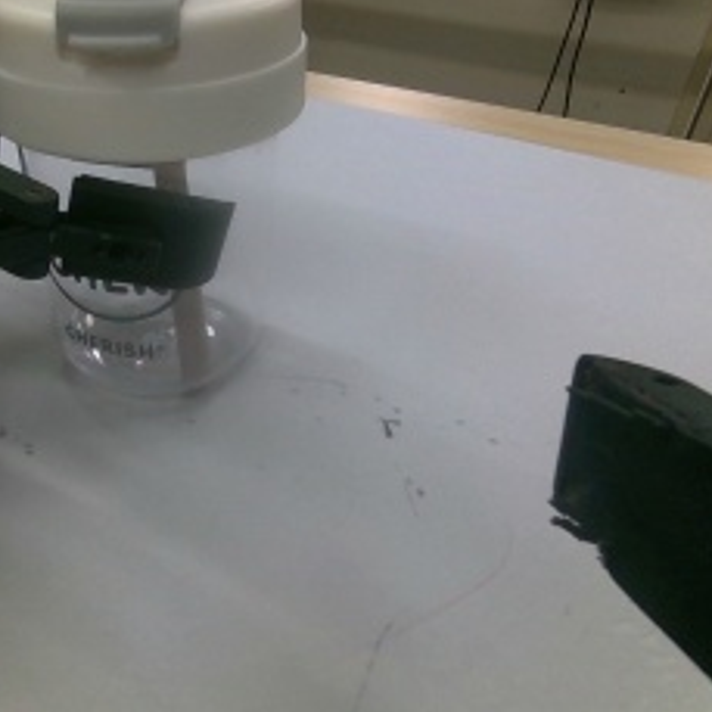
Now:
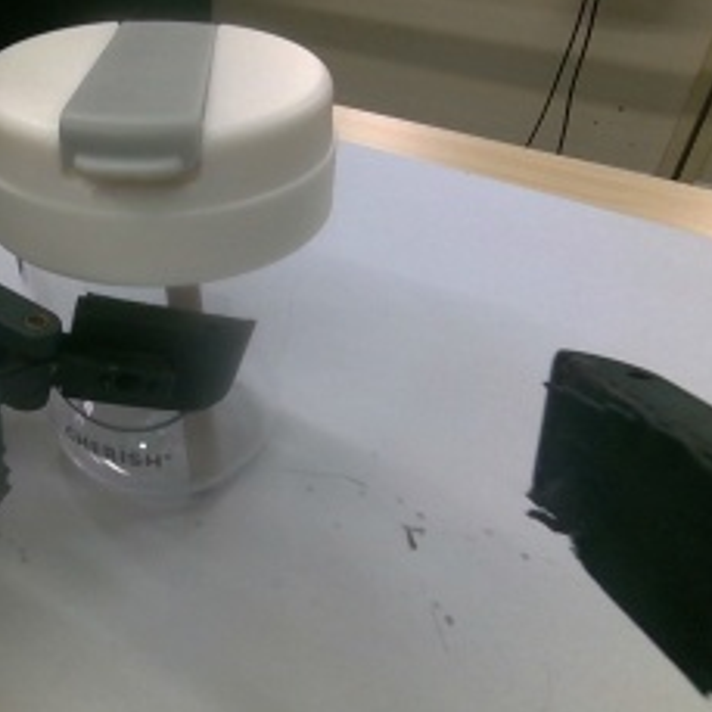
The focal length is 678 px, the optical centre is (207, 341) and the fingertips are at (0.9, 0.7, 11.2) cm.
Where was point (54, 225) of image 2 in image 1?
[51, 105]
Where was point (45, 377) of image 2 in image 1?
[44, 243]
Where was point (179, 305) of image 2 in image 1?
[167, 187]
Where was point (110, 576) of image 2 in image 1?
[107, 462]
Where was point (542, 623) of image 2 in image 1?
[506, 494]
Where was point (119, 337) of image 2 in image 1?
[112, 212]
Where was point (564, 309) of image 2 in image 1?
[560, 245]
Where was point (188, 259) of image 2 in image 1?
[170, 134]
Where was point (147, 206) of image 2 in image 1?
[133, 83]
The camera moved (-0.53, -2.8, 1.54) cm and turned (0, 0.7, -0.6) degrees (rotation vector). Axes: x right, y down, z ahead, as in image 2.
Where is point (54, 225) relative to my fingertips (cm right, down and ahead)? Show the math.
In image 1: (51, 105)
Lens distortion: small
Corrected for the turn = (51, 105) rotated by (0, -0.7, 0.6) degrees = (45, 103)
Shift in y = 103 - 225 = -122 px
Pixels from centre = 103 - 341 = -238 px
Depth = (focal length * move down - pixels from centre * move ahead) / shift = (678 * (-2.8) - (-238) * 1.54) / (-122) = (-1898.4 - (-366.52)) / (-122) = -1531.88 / (-122) = 12.6 cm
Right of the camera = (x - centre x) * depth / focal length = (54 - 207) * 12.6 / 678 = -2.8 cm
Down from the camera = (y - centre y) * depth / focal length = (225 - 341) * 12.6 / 678 = -2.2 cm
Offset = (right, down, depth) - fingertips = (-2.8, -2.2, 12.6) - (0.9, 0.7, 11.2) = (-3.7, -2.9, 1.4) cm
Between the fingers? no
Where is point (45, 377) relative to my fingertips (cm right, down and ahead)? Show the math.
In image 1: (44, 243)
Lens distortion: small
Corrected for the turn = (44, 243) rotated by (0, -0.7, 0.6) degrees = (36, 241)
Shift in y = 241 - 377 = -136 px
Pixels from centre = 241 - 341 = -100 px
Depth = (focal length * move down - pixels from centre * move ahead) / shift = (678 * (-2.8) - (-100) * 1.54) / (-136) = (-1898.4 - (-154)) / (-136) = -1744.4 / (-136) = 12.8 cm
Right of the camera = (x - centre x) * depth / focal length = (45 - 207) * 12.8 / 678 = -3.1 cm
Down from the camera = (y - centre y) * depth / focal length = (377 - 341) * 12.8 / 678 = 0.7 cm
Offset = (right, down, depth) - fingertips = (-3.1, 0.7, 12.8) - (0.9, 0.7, 11.2) = (-4.0, 0.0, 1.6) cm
Between the fingers? no
